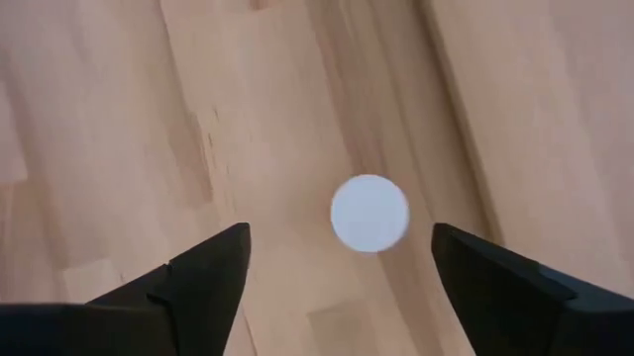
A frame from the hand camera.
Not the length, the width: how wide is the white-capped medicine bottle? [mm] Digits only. 44
